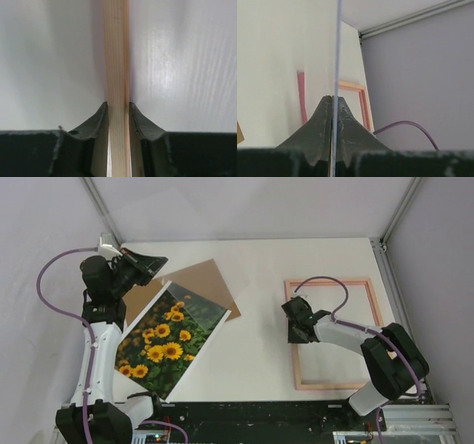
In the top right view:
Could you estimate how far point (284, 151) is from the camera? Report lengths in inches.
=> Around 1.4 in
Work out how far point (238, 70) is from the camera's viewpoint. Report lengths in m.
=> Around 0.492 m
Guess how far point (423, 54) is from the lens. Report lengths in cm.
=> Around 99.8 cm
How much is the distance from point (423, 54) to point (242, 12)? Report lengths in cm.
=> Around 67.8 cm
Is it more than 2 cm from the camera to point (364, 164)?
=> Yes
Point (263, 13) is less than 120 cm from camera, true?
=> Yes
